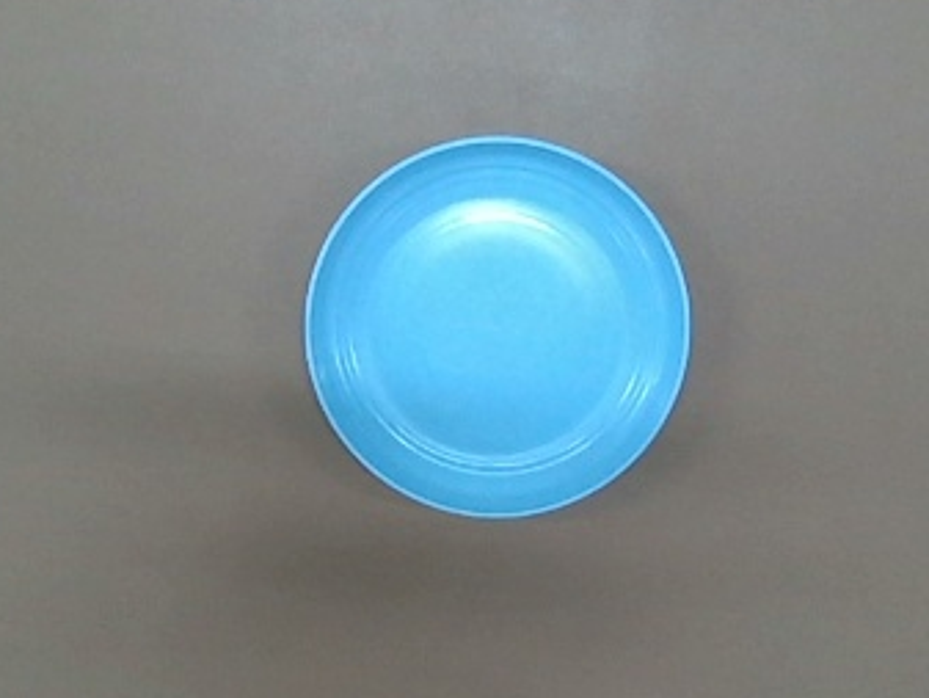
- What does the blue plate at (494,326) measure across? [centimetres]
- Something like 20 centimetres.
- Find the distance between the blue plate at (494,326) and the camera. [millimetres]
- Roughly 567 millimetres.
